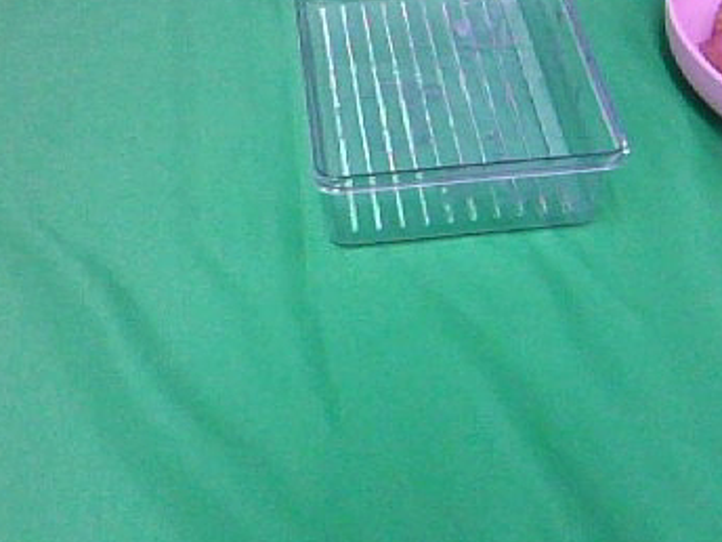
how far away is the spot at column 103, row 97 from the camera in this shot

about 0.523 metres

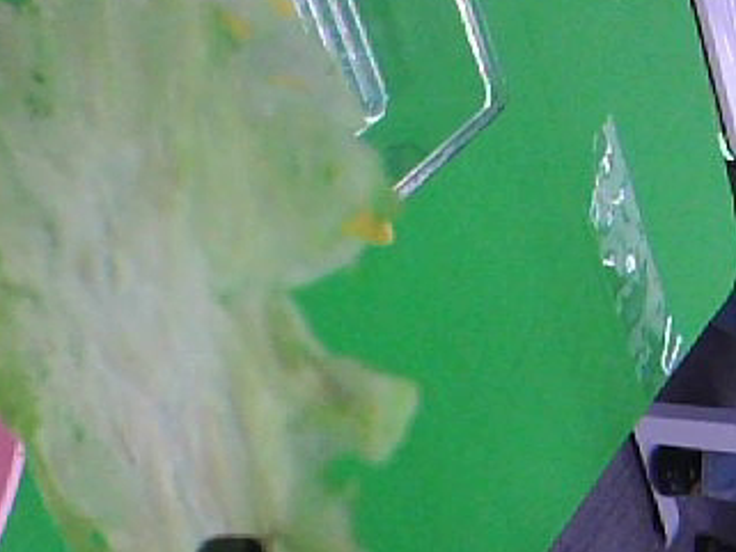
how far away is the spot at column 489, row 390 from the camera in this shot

about 0.510 metres

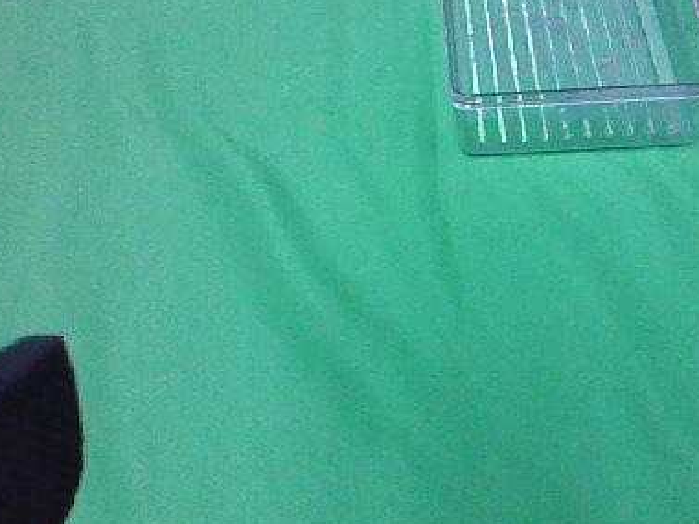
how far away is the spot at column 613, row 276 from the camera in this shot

about 0.409 metres

